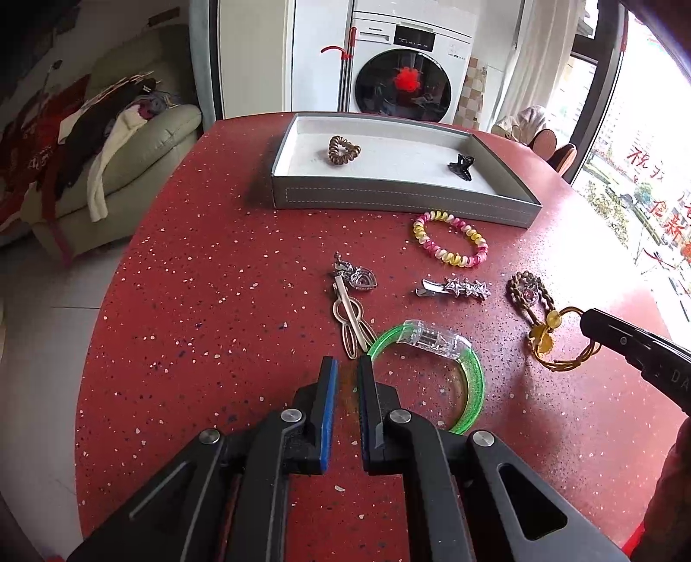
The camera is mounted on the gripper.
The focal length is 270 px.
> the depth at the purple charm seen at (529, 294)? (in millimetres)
about 189 millimetres
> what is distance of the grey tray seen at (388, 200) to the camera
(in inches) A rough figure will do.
about 9 inches
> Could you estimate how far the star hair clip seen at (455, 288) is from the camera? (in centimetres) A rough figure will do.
about 18 centimetres
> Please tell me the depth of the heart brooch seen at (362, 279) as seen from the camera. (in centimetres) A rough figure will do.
about 19 centimetres
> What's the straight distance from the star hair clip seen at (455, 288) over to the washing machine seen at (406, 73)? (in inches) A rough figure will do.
about 52 inches
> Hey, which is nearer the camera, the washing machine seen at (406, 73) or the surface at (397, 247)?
the surface at (397, 247)
